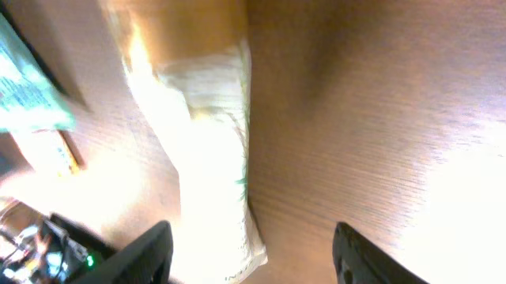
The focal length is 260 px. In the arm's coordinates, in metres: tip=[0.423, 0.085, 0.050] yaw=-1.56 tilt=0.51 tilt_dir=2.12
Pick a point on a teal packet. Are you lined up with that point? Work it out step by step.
Teal packet: pixel (34, 110)
Going straight down, the gripper lands at: (297, 148)
Error right in the image: about -0.209 m
Error up in the image: about -0.022 m, ignoring height (the point only appears above the landing spot because of the viewpoint)
Image right, in the arm's axes = (cos(yaw), sin(yaw)) = (cos(-1.56), sin(-1.56)) = (0.011, -1.000)
Image up, in the arm's axes = (-sin(yaw), cos(yaw)) = (1.000, 0.011)
Move = error right * image right + error up * image up = -0.209 * (0.011, -1.000) + (-0.022) * (1.000, 0.011) = (-0.024, 0.209) m
Goal = tip + move = (0.423, 0.085) + (-0.024, 0.209) = (0.399, 0.294) m
Distance to move = sqrt((-0.024)^2 + 0.209^2) = 0.210 m
Lined up (within 0.02 m)? 0.210 >= 0.02, so no
